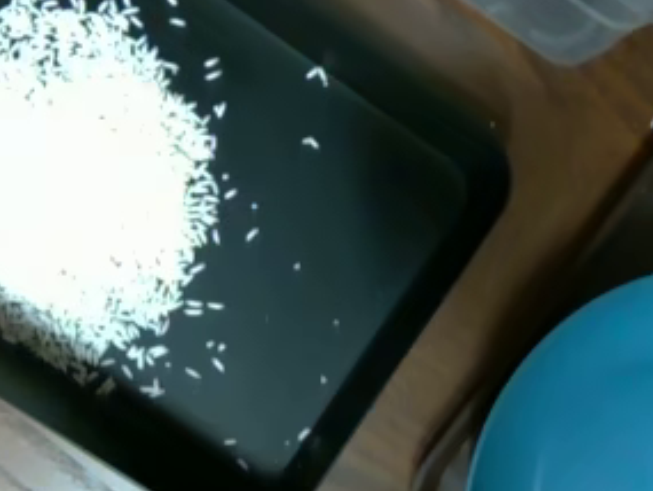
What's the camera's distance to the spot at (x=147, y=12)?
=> It's roughly 13.0in from the lens.
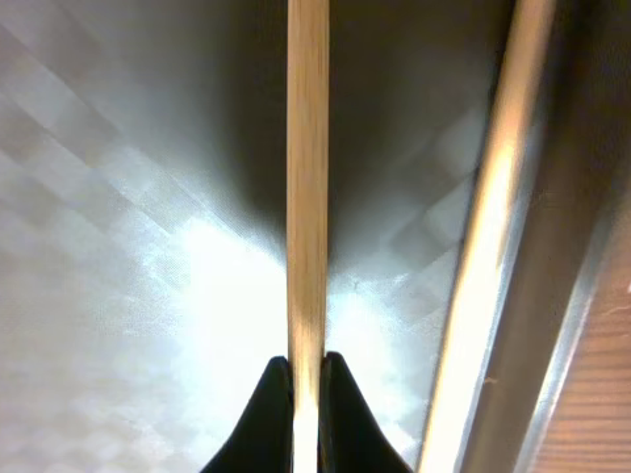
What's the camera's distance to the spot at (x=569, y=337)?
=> It's roughly 5.0in from the lens.
